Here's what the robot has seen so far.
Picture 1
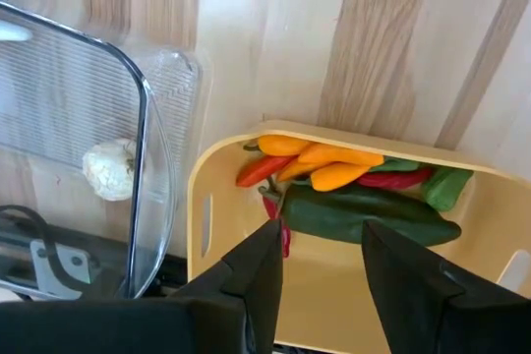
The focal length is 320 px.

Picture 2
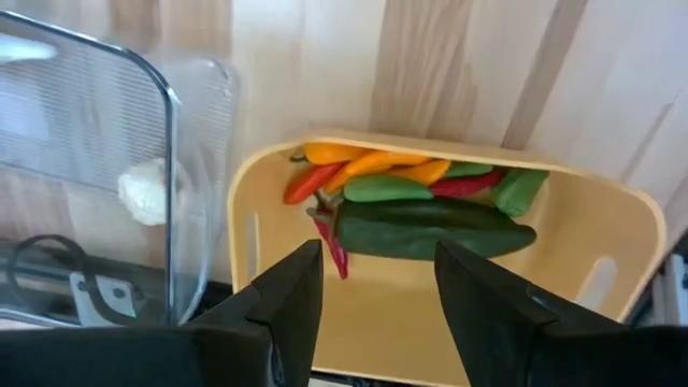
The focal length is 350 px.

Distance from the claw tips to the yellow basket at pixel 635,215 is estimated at 0.134 metres.
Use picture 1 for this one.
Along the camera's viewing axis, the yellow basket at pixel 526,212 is 0.184 metres out.
